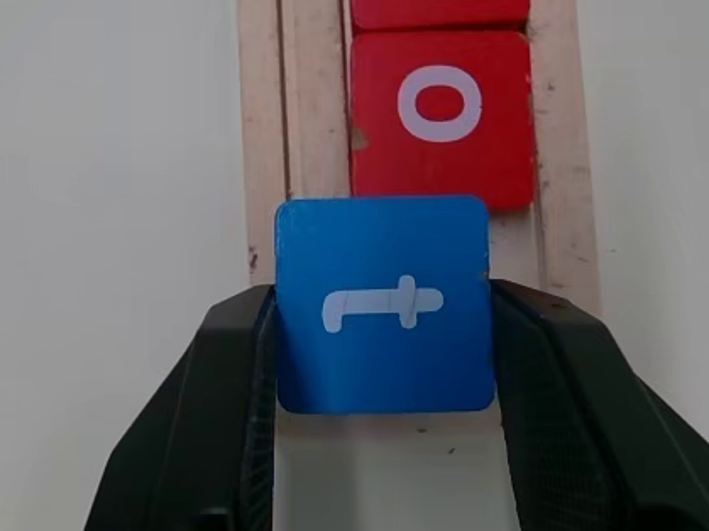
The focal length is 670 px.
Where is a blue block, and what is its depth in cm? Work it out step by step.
Pixel: (383, 290)
Opposite edges: (382, 198), (386, 411)
Span in the image = √((386 - 382)² + (411 - 198)²) = 213 px
Actual span ≈ 3.0 cm
Depth = focal length × actual span / span in the image = 670 × 3.0 / 213 = 9.4 cm
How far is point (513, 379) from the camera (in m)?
0.085
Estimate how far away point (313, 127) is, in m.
0.123
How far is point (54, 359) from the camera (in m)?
0.136
